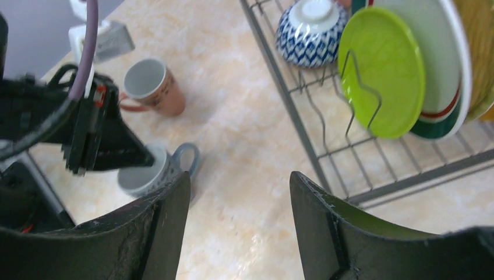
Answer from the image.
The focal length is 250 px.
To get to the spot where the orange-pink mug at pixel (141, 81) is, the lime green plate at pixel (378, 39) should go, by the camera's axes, 12.0 in left, 0.7 in down and 4.6 in forward.
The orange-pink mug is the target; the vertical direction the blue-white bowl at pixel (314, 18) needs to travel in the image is down.
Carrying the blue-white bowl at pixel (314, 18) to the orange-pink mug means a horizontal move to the left in the frame.
